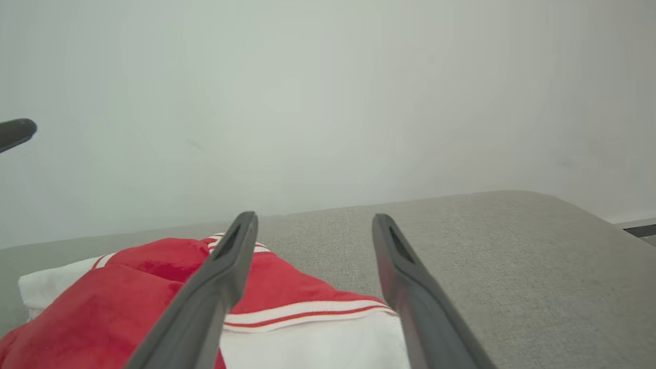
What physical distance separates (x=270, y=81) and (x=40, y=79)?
19.31 inches

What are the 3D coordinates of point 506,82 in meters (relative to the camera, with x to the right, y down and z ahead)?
(0.376, -0.216, 0.625)

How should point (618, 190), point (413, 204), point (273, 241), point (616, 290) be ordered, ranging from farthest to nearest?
1. point (618, 190)
2. point (413, 204)
3. point (273, 241)
4. point (616, 290)

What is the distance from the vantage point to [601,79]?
629 mm

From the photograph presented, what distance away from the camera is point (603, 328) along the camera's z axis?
221mm

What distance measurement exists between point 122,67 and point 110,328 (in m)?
0.562

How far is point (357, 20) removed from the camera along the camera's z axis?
0.564 meters

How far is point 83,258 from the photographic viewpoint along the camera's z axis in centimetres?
38.5

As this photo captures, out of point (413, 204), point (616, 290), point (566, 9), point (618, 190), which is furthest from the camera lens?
point (618, 190)

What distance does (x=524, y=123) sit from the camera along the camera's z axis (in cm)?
66.5

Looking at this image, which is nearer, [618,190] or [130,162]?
[130,162]

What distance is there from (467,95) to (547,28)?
193 mm

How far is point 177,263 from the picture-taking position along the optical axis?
26.5 centimetres

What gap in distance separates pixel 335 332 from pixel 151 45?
0.629 meters

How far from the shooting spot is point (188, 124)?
2.077 ft

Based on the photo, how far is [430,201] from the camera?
0.439 m

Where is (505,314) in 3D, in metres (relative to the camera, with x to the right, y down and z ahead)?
(0.141, 0.104, 0.240)

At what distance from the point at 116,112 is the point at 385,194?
25.04 inches

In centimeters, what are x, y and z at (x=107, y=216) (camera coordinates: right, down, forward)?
(-55.7, 8.2, 72.1)

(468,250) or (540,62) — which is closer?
(468,250)

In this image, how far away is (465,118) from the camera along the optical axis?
2.152 ft

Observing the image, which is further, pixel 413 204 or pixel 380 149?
pixel 380 149

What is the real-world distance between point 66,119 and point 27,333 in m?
0.597
